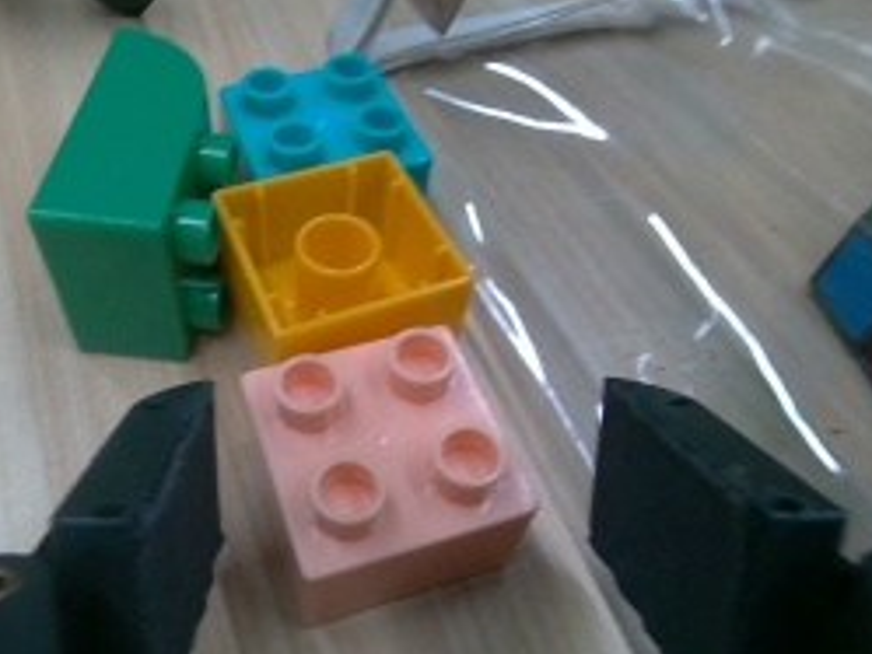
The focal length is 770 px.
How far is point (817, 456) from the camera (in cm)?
12.4
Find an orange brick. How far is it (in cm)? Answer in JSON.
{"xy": [344, 250], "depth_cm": 12.1}
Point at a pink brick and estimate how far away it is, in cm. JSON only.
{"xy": [390, 470], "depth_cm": 9.9}
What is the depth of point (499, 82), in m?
0.18
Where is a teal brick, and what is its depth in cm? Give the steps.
Location: (327, 117)
Endpoints: (224, 110), (410, 121)
Span in the image = √((410 - 224)² + (121 - 110)²) = 186 px
Actual span ≈ 3.4 cm
Depth = focal length × actual span / span in the image = 770 × 3.4 / 186 = 14.1 cm
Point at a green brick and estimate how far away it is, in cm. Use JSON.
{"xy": [117, 225], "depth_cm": 10.6}
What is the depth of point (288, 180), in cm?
12.2
